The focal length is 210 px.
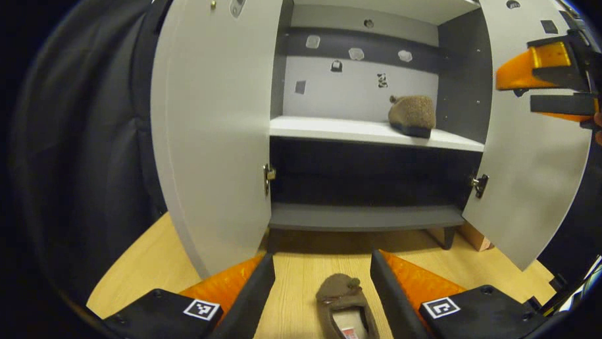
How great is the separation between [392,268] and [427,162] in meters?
0.688

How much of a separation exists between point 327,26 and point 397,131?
509mm

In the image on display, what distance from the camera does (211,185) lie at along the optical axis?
0.586 ft

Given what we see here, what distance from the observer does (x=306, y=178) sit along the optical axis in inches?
26.30

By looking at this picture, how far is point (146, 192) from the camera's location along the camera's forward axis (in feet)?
2.748

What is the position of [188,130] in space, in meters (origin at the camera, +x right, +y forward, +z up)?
(-0.080, 0.132, 0.031)

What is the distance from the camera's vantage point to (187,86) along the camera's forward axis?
0.388 feet

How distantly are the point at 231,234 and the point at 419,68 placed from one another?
0.773 meters

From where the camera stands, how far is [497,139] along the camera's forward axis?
31.5 centimetres

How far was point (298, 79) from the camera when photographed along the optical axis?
2.134 feet

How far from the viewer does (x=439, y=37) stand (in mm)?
501

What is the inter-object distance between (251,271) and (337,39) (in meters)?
0.752

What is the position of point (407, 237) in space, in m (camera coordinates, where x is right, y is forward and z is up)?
(0.320, 0.555, -0.243)

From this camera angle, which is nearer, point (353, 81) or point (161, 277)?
point (161, 277)

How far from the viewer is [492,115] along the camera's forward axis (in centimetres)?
32.8

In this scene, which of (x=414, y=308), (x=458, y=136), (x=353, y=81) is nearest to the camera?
(x=414, y=308)

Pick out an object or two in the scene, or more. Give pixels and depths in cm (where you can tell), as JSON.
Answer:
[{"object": "shoe cabinet", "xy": [361, 218], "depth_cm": 46.3}, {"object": "wooden floor", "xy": [295, 329]}]

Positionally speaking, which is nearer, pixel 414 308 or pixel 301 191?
pixel 414 308
